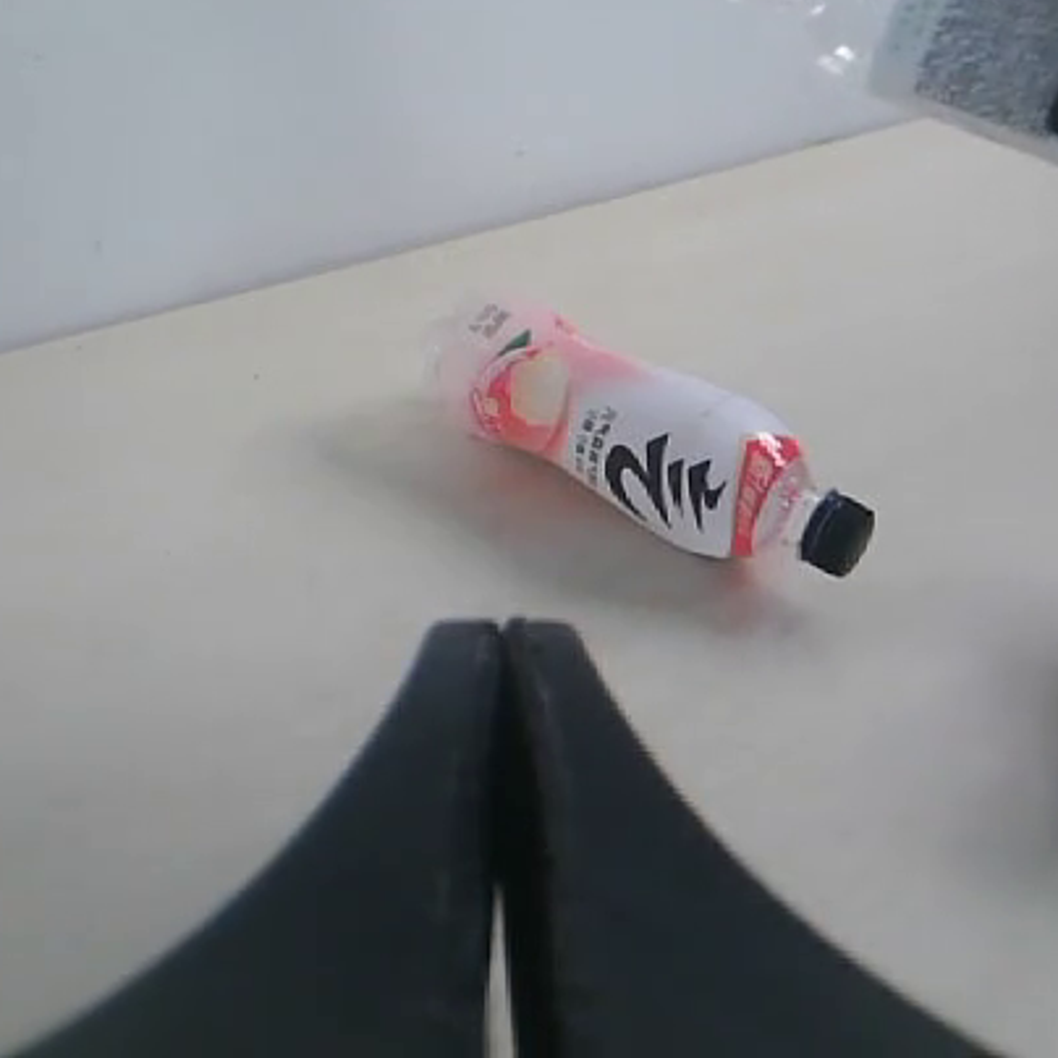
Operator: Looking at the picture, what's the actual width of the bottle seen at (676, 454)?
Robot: 6.1 cm
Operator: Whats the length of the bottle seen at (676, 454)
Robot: 20.7 cm
